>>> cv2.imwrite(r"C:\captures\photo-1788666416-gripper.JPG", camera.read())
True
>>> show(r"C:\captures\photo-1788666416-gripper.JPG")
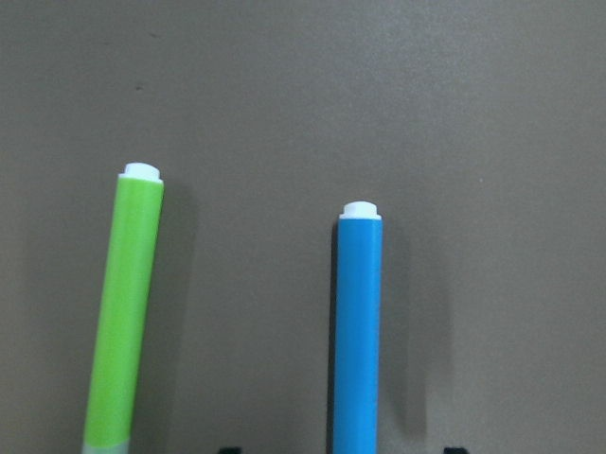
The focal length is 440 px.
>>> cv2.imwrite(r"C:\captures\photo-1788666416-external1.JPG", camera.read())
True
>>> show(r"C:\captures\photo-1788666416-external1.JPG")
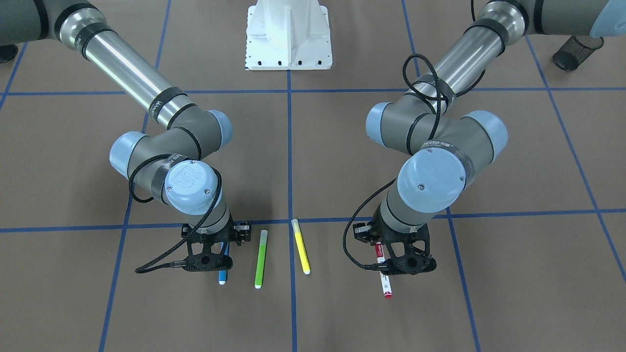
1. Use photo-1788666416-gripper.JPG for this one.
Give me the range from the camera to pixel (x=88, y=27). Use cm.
16.2 cm
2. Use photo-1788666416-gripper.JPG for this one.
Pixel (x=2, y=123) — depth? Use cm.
15.9 cm
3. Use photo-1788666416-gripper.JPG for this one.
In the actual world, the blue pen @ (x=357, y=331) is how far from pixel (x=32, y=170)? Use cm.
13.0 cm
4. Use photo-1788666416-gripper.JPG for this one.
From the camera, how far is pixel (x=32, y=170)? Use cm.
15.9 cm
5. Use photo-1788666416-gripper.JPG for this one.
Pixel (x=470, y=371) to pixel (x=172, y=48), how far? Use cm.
16.5 cm
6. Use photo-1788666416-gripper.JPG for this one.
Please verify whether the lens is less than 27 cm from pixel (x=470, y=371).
yes
